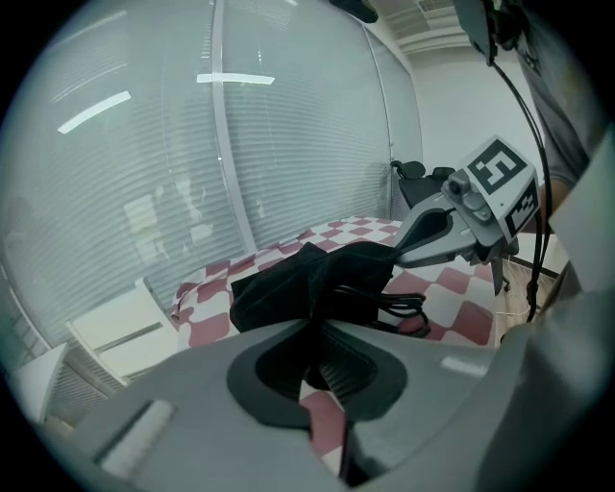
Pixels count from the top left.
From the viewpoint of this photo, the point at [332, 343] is 3.2 in away.
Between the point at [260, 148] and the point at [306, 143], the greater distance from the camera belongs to the point at [306, 143].
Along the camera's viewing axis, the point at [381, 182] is 35.5 in out.
